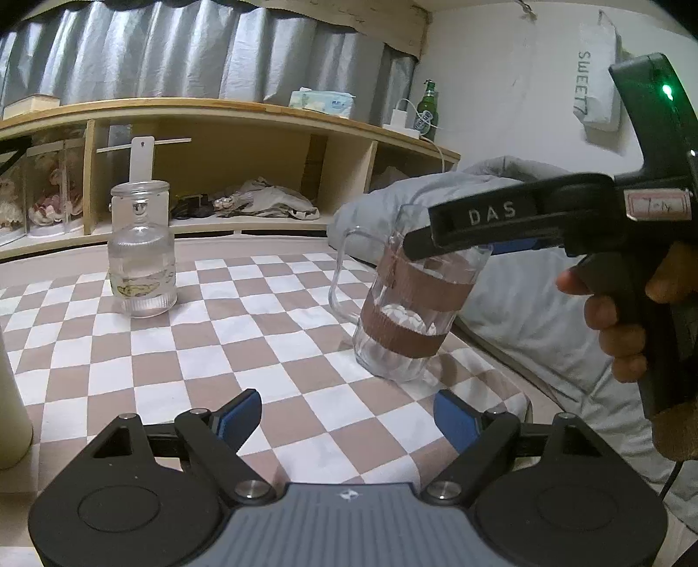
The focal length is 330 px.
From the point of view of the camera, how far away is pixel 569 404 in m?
0.398

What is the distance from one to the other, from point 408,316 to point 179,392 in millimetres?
175

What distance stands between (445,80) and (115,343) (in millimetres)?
1244

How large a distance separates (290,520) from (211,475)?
25mm

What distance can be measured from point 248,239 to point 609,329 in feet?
2.250

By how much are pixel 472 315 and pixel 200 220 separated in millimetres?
617

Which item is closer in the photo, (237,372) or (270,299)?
(237,372)

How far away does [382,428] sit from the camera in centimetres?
22.1

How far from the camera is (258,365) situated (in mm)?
253

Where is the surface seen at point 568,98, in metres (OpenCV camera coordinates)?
(0.606, -0.606, 0.586)

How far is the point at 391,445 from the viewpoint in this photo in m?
0.208

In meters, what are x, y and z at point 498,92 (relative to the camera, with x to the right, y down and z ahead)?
(0.470, -0.708, 0.761)

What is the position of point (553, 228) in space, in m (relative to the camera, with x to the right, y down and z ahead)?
(0.080, -0.035, 0.105)

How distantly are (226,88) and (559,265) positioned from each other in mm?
962

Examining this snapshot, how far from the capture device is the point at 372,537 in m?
0.047

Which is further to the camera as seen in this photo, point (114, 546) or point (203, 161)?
point (203, 161)

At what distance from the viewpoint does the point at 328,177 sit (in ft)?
3.162

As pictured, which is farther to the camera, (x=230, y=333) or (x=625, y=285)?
(x=230, y=333)

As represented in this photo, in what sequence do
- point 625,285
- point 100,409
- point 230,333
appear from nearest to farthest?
point 625,285, point 100,409, point 230,333

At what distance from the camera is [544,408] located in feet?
1.342

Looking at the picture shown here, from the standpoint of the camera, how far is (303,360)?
0.271m

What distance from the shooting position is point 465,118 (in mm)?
892

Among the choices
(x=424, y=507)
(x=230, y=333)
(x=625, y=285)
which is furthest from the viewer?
(x=230, y=333)
